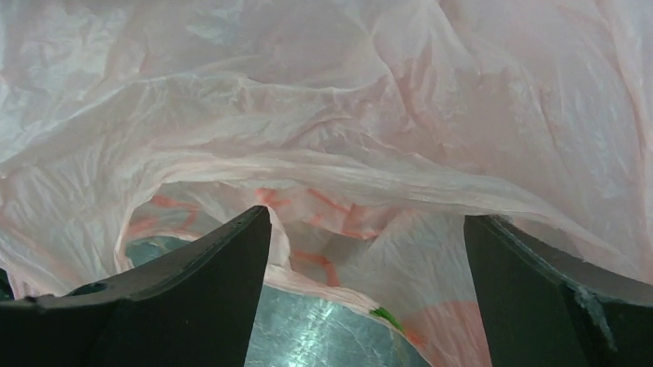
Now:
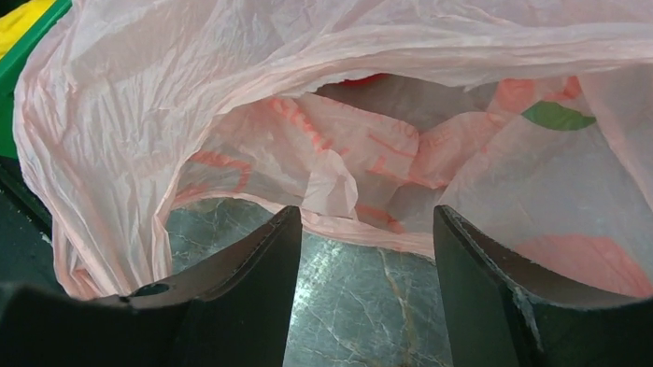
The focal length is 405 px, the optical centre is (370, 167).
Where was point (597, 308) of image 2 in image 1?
on the gripper
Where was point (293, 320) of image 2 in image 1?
[288, 359]
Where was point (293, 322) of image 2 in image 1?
[288, 361]
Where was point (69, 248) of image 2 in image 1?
hidden
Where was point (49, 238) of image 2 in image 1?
hidden
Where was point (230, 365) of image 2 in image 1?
on the gripper
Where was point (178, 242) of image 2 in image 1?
hidden
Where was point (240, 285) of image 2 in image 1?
on the gripper
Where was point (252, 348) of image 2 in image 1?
on the gripper
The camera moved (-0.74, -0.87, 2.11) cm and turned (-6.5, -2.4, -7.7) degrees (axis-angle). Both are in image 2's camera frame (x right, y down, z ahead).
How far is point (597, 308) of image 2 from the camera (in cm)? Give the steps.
In image 1: it moves with the camera, so can't triangulate
Estimated depth ≈ 4.2 cm
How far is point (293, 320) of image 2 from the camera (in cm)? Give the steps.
In image 1: (288, 359)
Lens distortion: small
Corrected for the turn = (288, 359) rotated by (6.5, 2.4, 7.7) degrees = (288, 293)
Shift in y = 293 − 320 = -27 px
Pixels from centre = 293 − 167 = 126 px
Depth = (focal length × move down − pixels from centre × move ahead) / shift = (405 × (-0.87) − 126 × 2.11) / (-27) = (-352.35 − 265.86) / (-27) = -618.21 / (-27) = 22.9 cm
